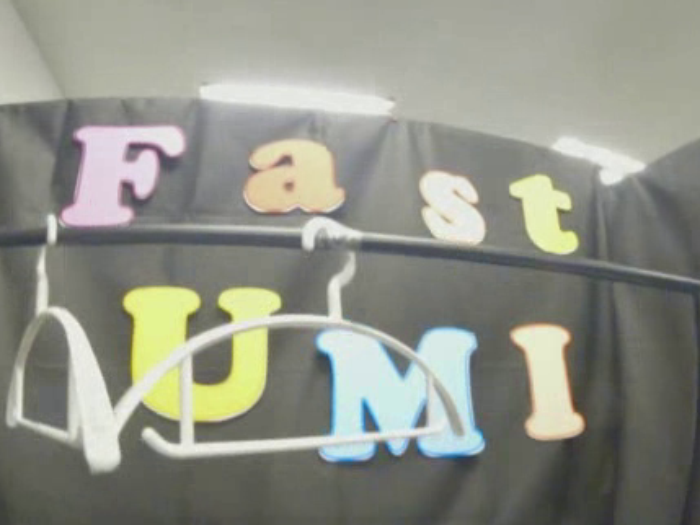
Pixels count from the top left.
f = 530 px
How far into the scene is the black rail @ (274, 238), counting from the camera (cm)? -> Around 43.8 centimeters
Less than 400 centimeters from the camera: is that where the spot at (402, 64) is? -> Yes
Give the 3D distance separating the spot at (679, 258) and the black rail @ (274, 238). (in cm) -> Around 121.9 centimeters
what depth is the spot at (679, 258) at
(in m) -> Around 1.206 meters
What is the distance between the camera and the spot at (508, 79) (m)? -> Around 2.627 meters
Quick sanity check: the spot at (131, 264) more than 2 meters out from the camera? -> No
